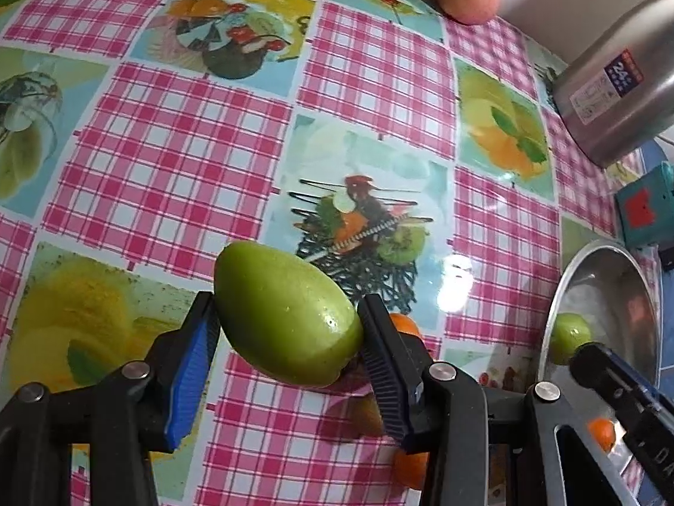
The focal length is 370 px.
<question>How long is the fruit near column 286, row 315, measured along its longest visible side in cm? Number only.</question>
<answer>4.9</answer>
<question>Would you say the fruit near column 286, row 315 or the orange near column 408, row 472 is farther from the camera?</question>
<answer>orange</answer>
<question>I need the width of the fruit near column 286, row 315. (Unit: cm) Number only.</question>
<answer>3.5</answer>
